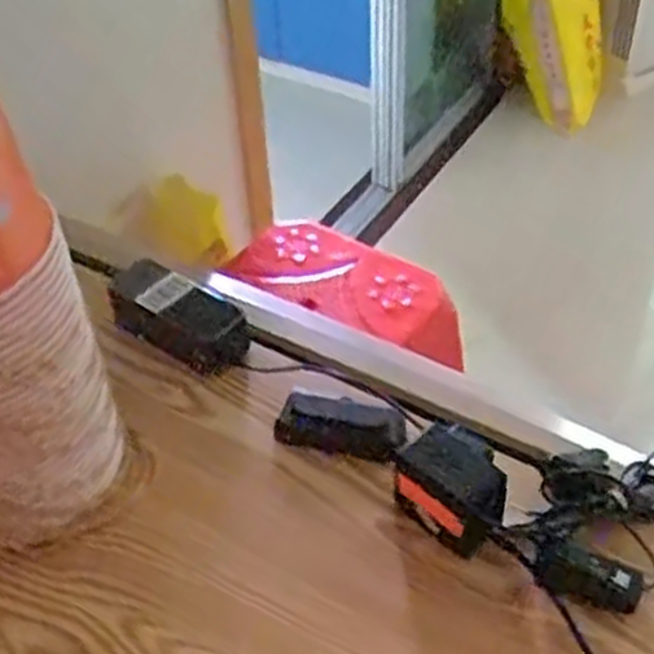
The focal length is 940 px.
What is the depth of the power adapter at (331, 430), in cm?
79.2
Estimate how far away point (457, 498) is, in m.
0.695
